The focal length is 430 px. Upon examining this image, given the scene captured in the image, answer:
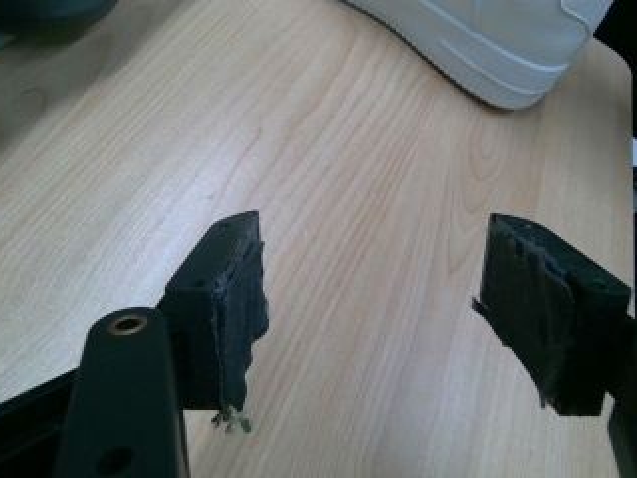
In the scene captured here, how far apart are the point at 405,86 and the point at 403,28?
51 mm

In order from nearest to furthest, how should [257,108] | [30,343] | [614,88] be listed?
[30,343] < [257,108] < [614,88]

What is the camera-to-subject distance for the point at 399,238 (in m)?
0.233

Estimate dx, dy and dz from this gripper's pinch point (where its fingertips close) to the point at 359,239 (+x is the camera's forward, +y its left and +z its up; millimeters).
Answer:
(113, -8, 1)

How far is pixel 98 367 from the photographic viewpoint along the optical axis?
61 mm

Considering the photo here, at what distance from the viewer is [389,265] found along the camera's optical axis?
223mm

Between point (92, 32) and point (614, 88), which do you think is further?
point (614, 88)

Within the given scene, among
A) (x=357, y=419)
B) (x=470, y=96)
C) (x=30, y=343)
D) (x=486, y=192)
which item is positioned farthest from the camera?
(x=470, y=96)

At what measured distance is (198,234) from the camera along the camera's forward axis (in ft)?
0.650

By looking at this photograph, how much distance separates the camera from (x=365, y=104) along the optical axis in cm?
27.2

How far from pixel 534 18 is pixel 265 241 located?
0.219 meters

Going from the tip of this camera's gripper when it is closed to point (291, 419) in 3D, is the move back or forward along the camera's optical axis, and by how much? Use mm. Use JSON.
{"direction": "forward", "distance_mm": 63}

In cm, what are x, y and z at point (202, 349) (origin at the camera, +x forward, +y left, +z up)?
(7.5, 2.0, -1.9)

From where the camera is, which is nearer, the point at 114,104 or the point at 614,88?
the point at 114,104

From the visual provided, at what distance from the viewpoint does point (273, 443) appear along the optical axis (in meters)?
0.169

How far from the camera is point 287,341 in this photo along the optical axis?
0.619 ft

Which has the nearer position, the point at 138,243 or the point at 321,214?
the point at 138,243

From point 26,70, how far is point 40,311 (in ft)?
0.397

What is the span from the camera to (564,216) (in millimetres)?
287

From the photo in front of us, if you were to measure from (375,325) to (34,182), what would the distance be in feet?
0.533

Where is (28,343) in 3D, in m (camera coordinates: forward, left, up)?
(0.158, 0.105, -0.038)

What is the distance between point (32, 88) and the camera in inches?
8.07

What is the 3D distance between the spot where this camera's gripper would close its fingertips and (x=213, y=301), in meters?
0.050

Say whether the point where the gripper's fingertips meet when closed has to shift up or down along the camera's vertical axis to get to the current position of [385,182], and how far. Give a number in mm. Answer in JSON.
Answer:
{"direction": "up", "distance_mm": 35}

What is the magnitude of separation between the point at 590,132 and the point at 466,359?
0.810 ft

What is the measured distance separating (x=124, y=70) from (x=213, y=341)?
0.202 m

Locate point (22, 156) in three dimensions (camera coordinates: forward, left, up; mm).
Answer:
(189, 128, 36)
